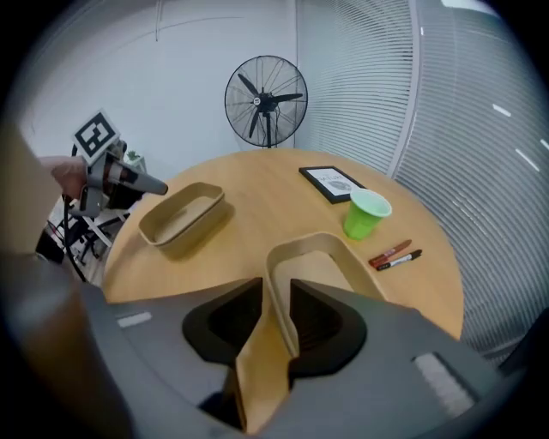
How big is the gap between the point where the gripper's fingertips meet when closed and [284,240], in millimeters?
118

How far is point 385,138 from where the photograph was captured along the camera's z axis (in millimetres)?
463

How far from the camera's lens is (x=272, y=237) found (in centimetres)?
22.6

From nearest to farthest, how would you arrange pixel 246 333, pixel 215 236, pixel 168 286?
pixel 246 333 < pixel 168 286 < pixel 215 236

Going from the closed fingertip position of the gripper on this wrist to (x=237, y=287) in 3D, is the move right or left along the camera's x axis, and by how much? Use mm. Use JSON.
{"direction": "left", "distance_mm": 20}

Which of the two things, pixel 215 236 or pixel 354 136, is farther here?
pixel 354 136

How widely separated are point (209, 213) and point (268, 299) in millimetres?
167

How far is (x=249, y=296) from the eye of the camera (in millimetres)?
80

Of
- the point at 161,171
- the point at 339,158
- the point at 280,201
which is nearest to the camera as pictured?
the point at 280,201

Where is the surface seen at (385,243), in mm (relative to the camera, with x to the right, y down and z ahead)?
(211, 51, 208)

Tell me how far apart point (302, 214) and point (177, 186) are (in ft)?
1.383

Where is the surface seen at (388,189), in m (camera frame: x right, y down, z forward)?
(0.378, -0.095, 0.360)

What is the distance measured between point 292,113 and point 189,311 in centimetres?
114.8

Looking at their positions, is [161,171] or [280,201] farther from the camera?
[161,171]

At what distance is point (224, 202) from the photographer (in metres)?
0.245

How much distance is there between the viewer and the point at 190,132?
1064 mm

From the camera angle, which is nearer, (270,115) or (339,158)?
(339,158)

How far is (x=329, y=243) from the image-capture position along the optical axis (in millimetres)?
181

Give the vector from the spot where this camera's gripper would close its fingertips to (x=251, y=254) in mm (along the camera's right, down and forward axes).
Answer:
(-34, 7, 96)

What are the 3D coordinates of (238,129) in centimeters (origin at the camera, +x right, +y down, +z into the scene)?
(-35.4, -78.8, 102.3)

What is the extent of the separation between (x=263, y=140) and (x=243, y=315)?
4.183 ft

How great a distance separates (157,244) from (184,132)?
1496 millimetres

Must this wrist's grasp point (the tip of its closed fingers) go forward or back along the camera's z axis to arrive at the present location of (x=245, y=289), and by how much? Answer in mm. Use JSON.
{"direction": "back", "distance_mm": 29}

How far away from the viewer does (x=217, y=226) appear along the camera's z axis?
0.245 meters

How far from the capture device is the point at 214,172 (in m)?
0.444

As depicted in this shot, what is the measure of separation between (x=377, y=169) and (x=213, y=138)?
1484mm

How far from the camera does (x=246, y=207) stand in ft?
0.955
